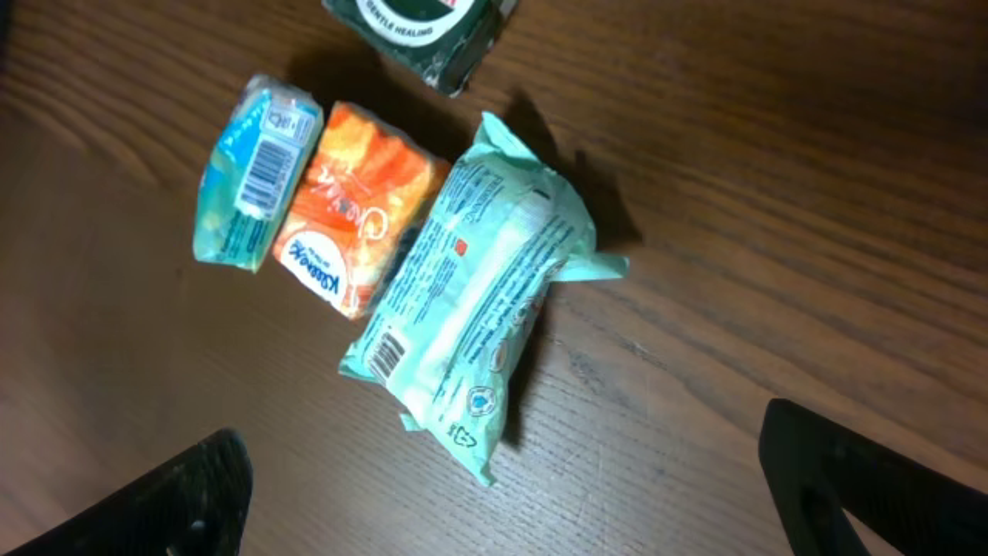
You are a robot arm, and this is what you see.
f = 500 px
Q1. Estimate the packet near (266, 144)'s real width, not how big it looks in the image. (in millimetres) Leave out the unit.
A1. 32

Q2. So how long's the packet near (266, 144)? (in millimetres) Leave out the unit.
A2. 75

